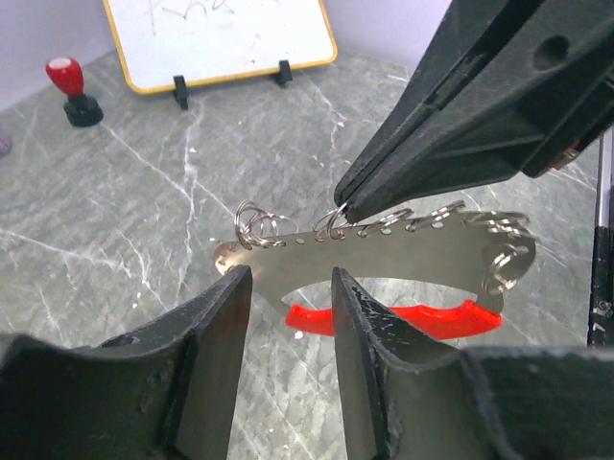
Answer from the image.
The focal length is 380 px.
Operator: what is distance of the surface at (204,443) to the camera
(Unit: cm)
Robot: 8.6 cm from the camera.
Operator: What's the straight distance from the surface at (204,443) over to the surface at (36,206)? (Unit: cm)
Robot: Looks like 40.5 cm.
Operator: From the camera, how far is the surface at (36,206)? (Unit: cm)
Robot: Its depth is about 38.9 cm.
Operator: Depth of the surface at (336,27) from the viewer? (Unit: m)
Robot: The depth is 0.677 m.
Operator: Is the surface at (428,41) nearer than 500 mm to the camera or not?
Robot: No.
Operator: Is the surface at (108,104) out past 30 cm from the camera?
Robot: Yes.
